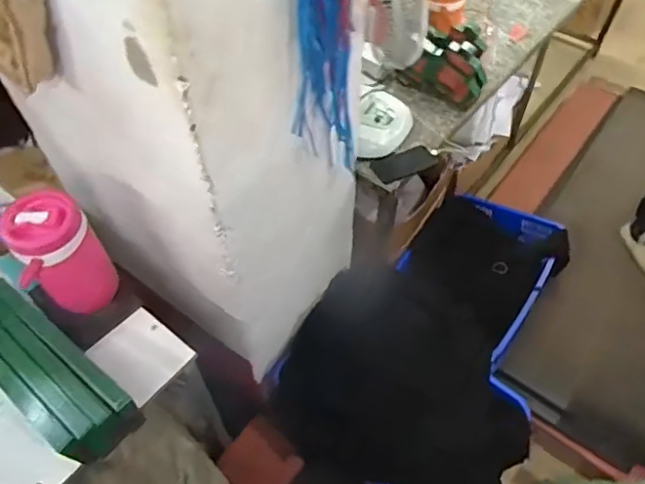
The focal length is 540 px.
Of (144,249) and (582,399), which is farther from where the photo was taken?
(582,399)

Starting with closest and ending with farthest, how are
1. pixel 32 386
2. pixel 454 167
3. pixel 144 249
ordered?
pixel 32 386
pixel 144 249
pixel 454 167

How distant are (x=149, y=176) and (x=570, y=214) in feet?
5.559

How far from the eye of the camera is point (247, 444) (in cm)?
160.4

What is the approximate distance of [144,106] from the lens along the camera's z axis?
1082 mm

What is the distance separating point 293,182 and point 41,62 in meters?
0.505

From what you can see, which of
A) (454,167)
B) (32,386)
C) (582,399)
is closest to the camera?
(32,386)

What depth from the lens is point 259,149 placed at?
0.971m

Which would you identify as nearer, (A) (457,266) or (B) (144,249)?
(B) (144,249)

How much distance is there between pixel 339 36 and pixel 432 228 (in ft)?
3.513

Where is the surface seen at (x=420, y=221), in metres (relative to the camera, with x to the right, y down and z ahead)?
(0.320, -0.066, 1.786)

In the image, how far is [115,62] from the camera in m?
0.971

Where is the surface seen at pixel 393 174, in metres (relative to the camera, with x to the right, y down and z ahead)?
(0.183, -0.174, 1.395)

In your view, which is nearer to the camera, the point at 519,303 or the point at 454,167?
the point at 519,303

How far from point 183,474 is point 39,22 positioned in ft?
2.937

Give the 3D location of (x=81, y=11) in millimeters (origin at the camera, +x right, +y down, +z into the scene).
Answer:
(-389, -373, 874)

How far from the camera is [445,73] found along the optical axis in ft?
4.970

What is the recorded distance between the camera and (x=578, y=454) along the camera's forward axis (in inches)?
63.62

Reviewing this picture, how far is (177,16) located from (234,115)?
0.660ft

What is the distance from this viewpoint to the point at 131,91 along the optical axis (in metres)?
1.039

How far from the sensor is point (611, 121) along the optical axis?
2.233 meters

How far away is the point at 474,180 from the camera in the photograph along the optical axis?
2.144 meters

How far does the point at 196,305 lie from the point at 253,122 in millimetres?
674
